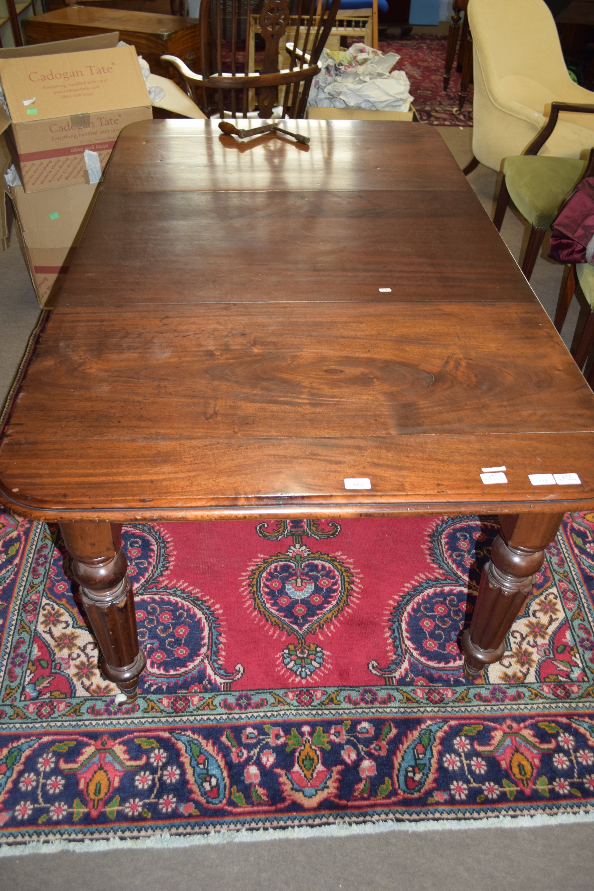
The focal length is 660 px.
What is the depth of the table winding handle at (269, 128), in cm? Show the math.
Edges: (219, 128), (308, 137)
Physical size: about 25.3 cm
Apparent size = sqrt((308 - 219)^2 + (137 - 128)^2) = 89 px
Distance = focal length * physical size / apparent size = 660 * 25.3 / 89 = 187.6 cm
